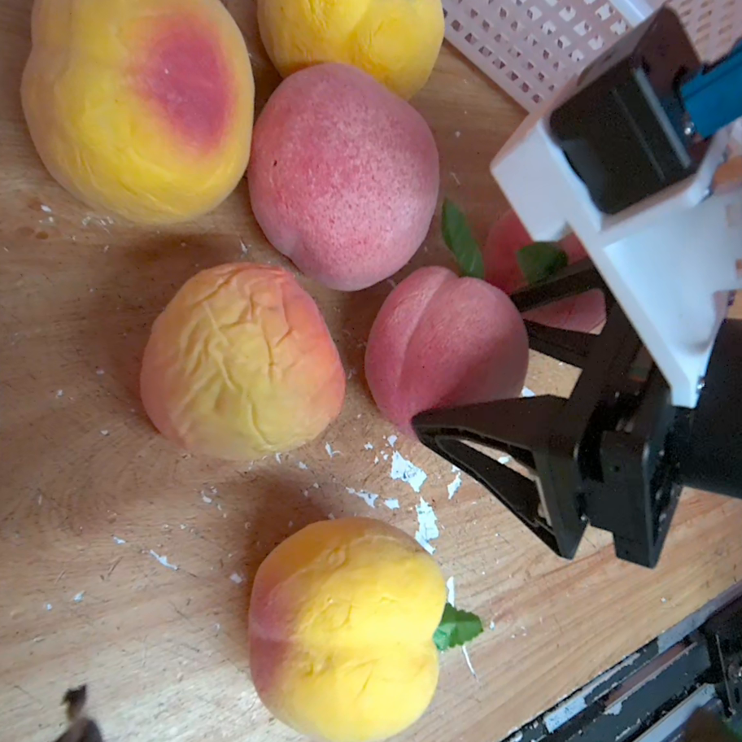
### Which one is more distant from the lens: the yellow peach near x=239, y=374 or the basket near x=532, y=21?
Measured from the camera, the farther of the yellow peach near x=239, y=374 and the basket near x=532, y=21 is the basket.

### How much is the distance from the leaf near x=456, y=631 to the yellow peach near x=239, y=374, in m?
From the leaf near x=456, y=631 to the yellow peach near x=239, y=374 it is 0.13 metres.

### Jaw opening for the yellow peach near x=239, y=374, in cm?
From the image, the width of the yellow peach near x=239, y=374 is estimated at 7 centimetres.

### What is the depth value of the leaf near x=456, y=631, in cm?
The camera sees the leaf near x=456, y=631 at a depth of 22 centimetres.

